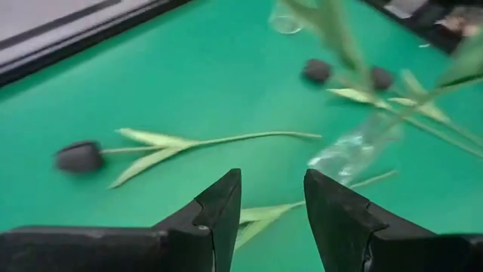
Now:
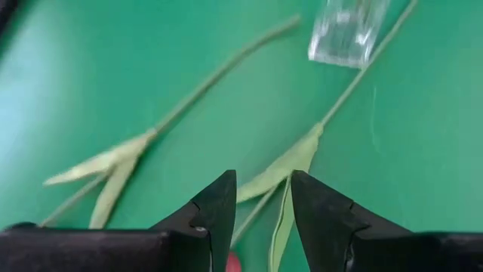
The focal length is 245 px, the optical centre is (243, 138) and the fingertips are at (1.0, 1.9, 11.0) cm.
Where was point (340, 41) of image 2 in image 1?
[331, 167]
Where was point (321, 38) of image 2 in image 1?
[322, 159]
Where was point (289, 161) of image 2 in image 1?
[258, 213]
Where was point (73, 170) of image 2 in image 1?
[138, 133]
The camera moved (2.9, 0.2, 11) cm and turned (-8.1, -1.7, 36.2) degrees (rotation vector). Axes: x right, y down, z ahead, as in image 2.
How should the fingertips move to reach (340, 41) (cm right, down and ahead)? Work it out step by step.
Same point in image 1: (331, 167)
Lens distortion: small
Without the rotation = (331, 167) rotated by (8.1, 1.7, -36.2) degrees = (329, 74)
Disparity in y = 74 - 41 = 33 px
Pixels from centre = 74 - 138 = -64 px
Depth = (focal length * move down - pixels from centre * move ahead) / disparity = (245 * 0.2 - (-64) * 11) / 33 = (49 - (-704)) / 33 = 753 / 33 = 22.8 cm
Right of the camera = (x - centre x) * depth / focal length = (340 - 243) * 22.8 / 245 = 9.0 cm
Down from the camera = (y - centre y) * depth / focal length = (41 - 138) * 22.8 / 245 = -9.0 cm
From the fingertips = (right, down, depth) - fingertips = (9.0, -9.0, 22.8) - (1.0, 1.9, 11.0) = (8.0, -10.9, 11.8) cm
Would closing now pinch that exact spot? no
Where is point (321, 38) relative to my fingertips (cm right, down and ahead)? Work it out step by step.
Same point in image 1: (322, 159)
Lens distortion: small
Without the rotation = (322, 159) rotated by (8.1, 1.7, -36.2) degrees = (317, 72)
Disparity in y = 72 - 38 = 34 px
Pixels from centre = 72 - 138 = -66 px
Depth = (focal length * move down - pixels from centre * move ahead) / disparity = (245 * 0.2 - (-66) * 11) / 34 = (49 - (-726)) / 34 = 775 / 34 = 22.8 cm
Right of the camera = (x - centre x) * depth / focal length = (321 - 243) * 22.8 / 245 = 7.3 cm
Down from the camera = (y - centre y) * depth / focal length = (38 - 138) * 22.8 / 245 = -9.3 cm
From the fingertips = (right, down, depth) - fingertips = (7.3, -9.3, 22.8) - (1.0, 1.9, 11.0) = (6.3, -11.2, 11.8) cm
Would closing now pinch that exact spot? no
